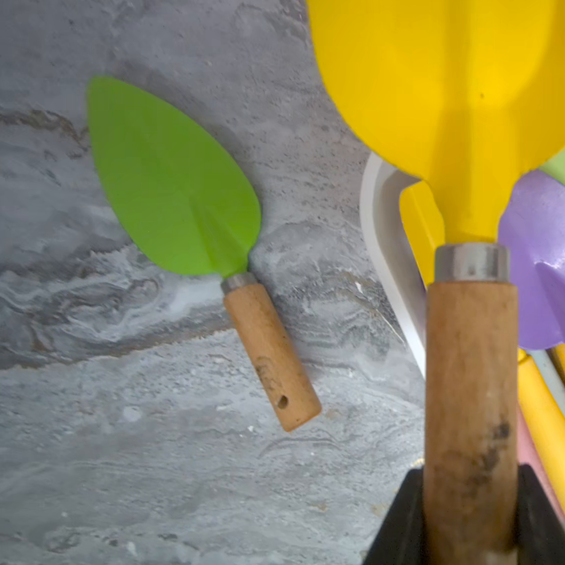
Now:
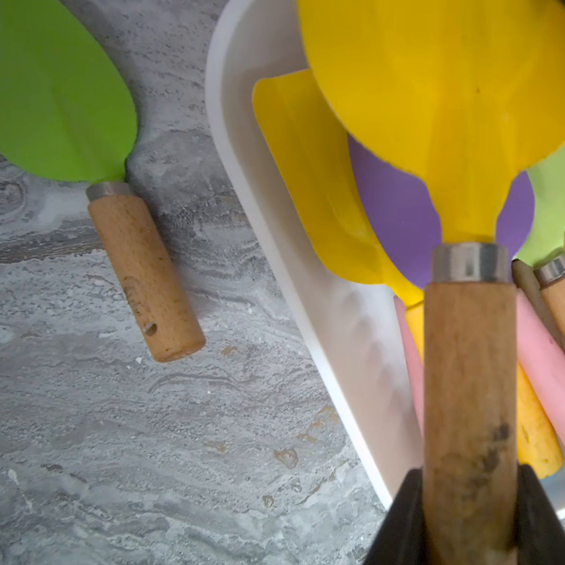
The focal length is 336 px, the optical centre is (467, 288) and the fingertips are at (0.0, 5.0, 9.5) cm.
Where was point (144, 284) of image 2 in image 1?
[275, 362]
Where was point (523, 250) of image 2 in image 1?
out of view
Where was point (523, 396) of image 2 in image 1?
out of view
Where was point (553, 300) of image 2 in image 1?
out of view
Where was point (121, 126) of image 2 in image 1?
[246, 223]
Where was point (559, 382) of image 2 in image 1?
out of view
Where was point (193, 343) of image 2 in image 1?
[315, 411]
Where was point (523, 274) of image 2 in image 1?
out of view
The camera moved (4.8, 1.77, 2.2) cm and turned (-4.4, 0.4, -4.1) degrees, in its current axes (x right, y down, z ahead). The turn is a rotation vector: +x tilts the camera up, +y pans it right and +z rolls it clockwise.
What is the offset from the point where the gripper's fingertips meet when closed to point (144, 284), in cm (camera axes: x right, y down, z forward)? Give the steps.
Match in image 1: (275, 362)
Lens distortion: small
Without the rotation = (275, 362) rotated by (4.4, -0.4, 4.1) degrees = (270, 322)
Parallax in x = 270 - 144 = 126 px
Pixels from centre = 270 - 467 = -197 px
Depth = (focal length * move right - pixels from centre * move ahead) / parallax = (336 * 4.8 - (-197) * 2.2) / 126 = (1612.8 - (-433.4)) / 126 = 2046.2 / 126 = 16.2 cm
Right of the camera = (x - centre x) * depth / focal length = (144 - 467) * 16.2 / 336 = -15.6 cm
Down from the camera = (y - centre y) * depth / focal length = (284 - 288) * 16.2 / 336 = -0.2 cm
From the fingertips = (right, down, depth) - fingertips = (-15.6, -0.2, 16.2) - (0.0, 5.0, 9.5) = (-15.6, -5.2, 6.7) cm
Would the fingertips close on that exact spot? no
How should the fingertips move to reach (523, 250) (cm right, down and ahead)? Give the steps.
Match in image 1: out of view, so can't triangulate
Depth by eye ~ 16.4 cm
Right of the camera ~ 2.7 cm
Down from the camera ~ -1.7 cm
From the fingertips = (right, down, depth) - fingertips = (2.7, -1.7, 16.4) - (0.0, 5.0, 9.5) = (2.7, -6.7, 6.9) cm
Would the fingertips close on that exact spot? no
